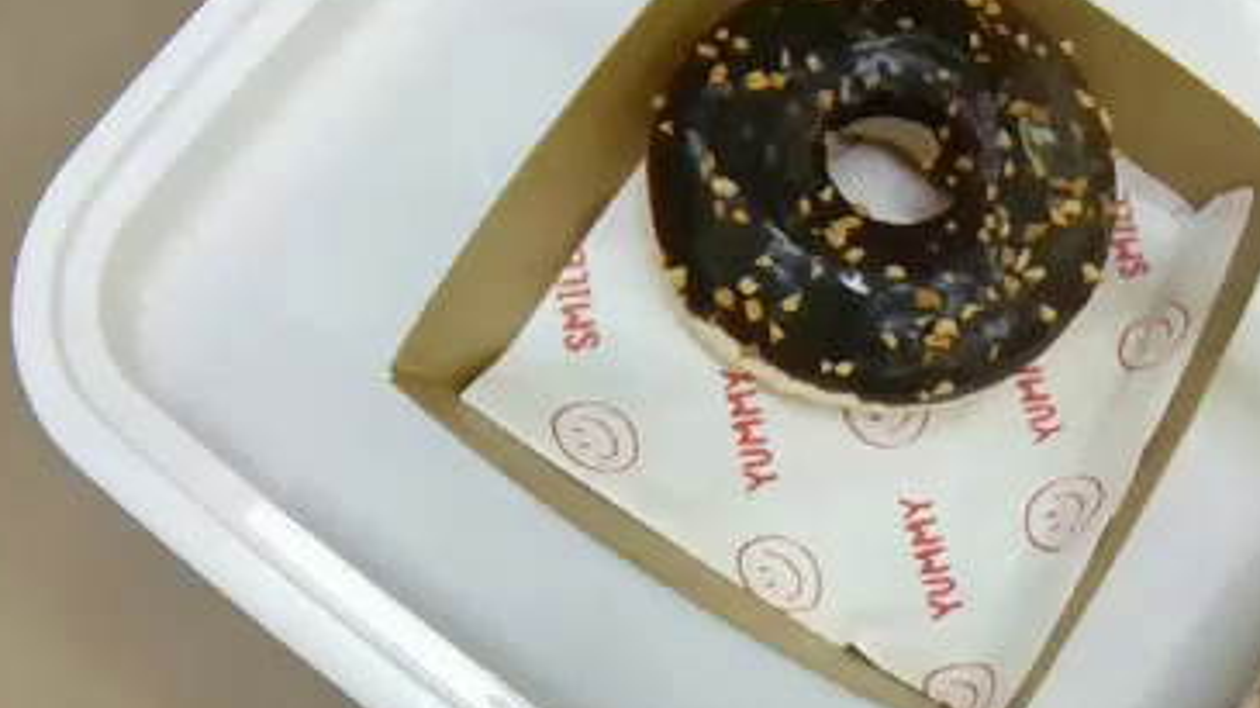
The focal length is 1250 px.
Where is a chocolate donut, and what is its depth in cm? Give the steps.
Pixel: (840, 302)
Edge pixels: (650, 184), (1113, 184)
Apparent size = 1113 - 650 = 463 px
True size ≈ 8.8 cm
Distance = focal length × true size / apparent size = 1250 × 8.8 / 463 = 23.8 cm
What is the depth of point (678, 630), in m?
0.239
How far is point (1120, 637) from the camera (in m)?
0.253
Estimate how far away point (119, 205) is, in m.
0.220
